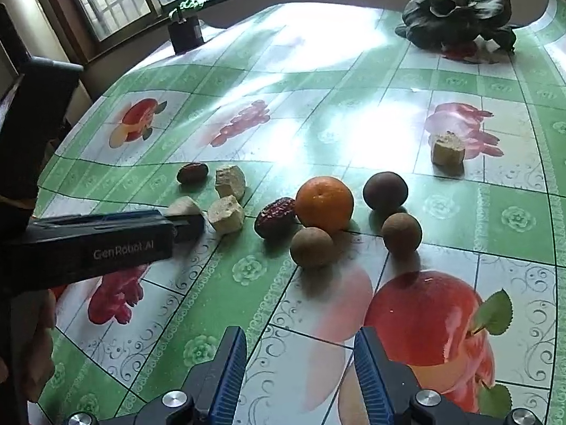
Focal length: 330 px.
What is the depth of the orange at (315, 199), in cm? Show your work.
True size: about 3.3 cm
Endpoints: (296, 194), (352, 211)
Size in the image = sqrt((352 - 296)^2 + (211 - 194)^2) = 59 px
Depth = focal length * true size / size in the image = 330 * 3.3 / 59 = 18.5 cm
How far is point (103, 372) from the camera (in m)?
0.17
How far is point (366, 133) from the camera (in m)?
0.25
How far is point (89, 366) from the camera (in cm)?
17.7
